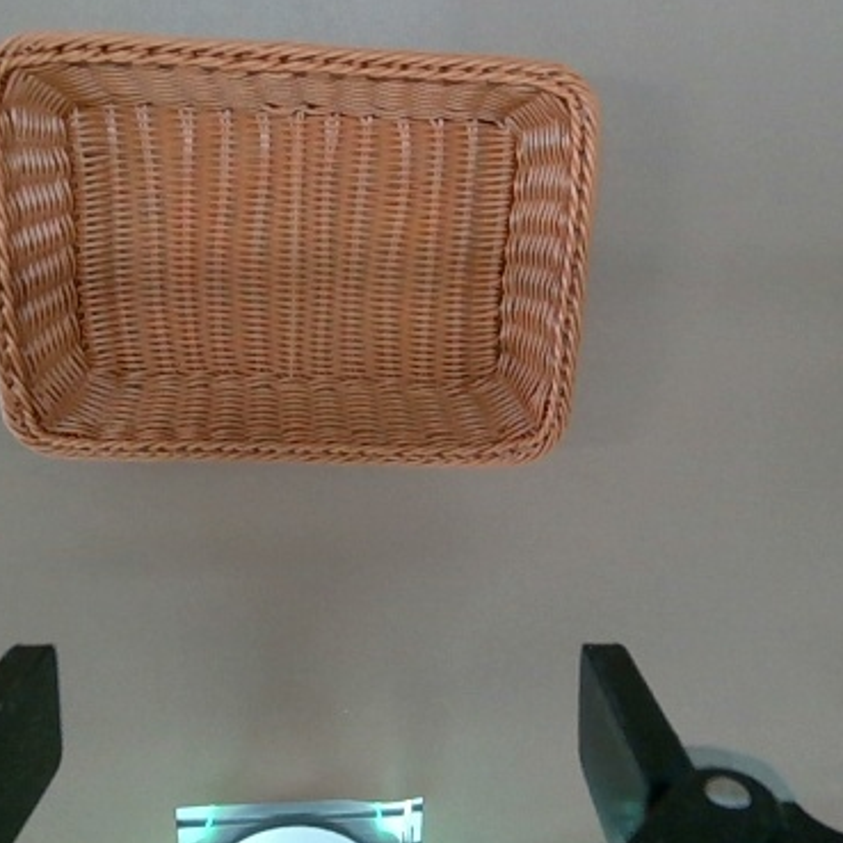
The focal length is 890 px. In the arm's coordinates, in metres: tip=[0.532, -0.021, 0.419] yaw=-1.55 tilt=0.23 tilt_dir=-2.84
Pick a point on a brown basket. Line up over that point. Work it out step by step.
Brown basket: pixel (291, 252)
Where the gripper would land: (316, 226)
Gap right in the image ≈ -0.016 m
Gap up in the image ≈ -0.017 m
Image right, in the arm's axes = (cos(yaw), sin(yaw)) = (cos(-1.55), sin(-1.55)) = (0.021, -1.000)
Image up, in the arm's axes = (-sin(yaw), cos(yaw)) = (1.000, 0.021)
Move = gap right * image right + gap up * image up = -0.016 * (0.021, -1.000) + (-0.017) * (1.000, 0.021) = (-0.017, 0.016) m
New position = tip + move = (0.532, -0.021) + (-0.017, 0.016) = (0.515, -0.005) m
Length of the move = sqrt((-0.017)^2 + 0.016^2) = 0.023 m
Lined up before moving (within 0.02 m)? 0.023 >= 0.02, so no
